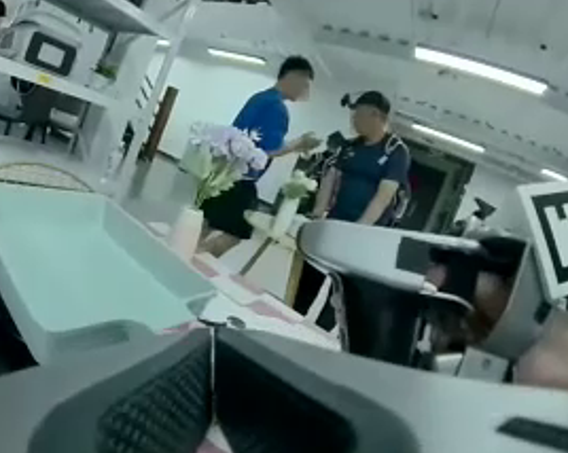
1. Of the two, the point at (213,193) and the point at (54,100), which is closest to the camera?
The point at (213,193).
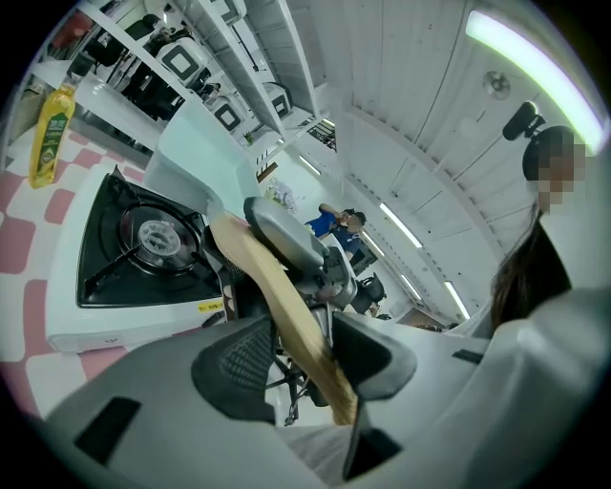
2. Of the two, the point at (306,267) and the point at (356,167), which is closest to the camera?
The point at (306,267).
